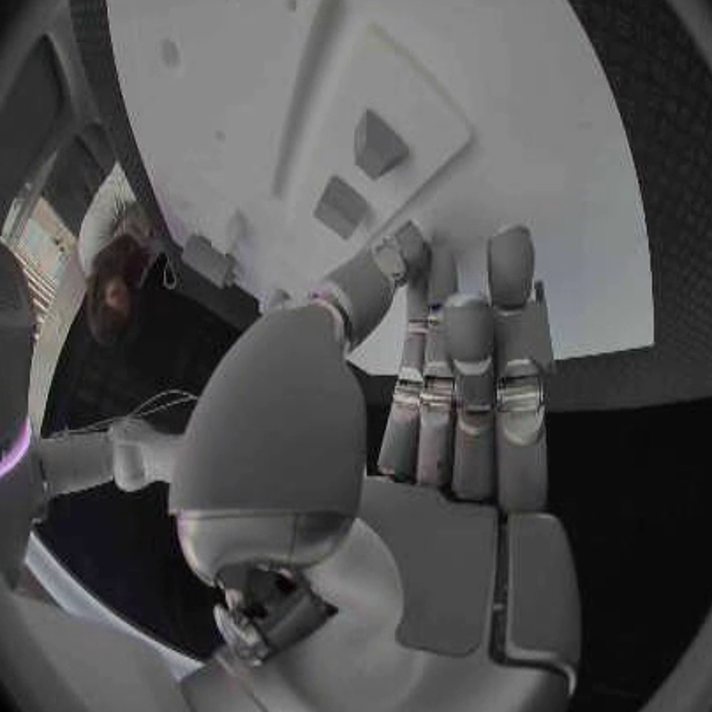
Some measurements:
From where the picture was taken, the spot at pixel [388, 161] is about 7.5 cm away.
Seen from the camera, the spot at pixel [346, 226] lies at a depth of 11.0 cm.
Between the spot at pixel [557, 207] and the spot at pixel [226, 275], the one closer to the camera is the spot at pixel [557, 207].
The spot at pixel [369, 104] has a depth from the camera of 7.1 cm.
Between the spot at pixel [557, 207] and the spot at pixel [226, 275], the distance is 30.3 cm.
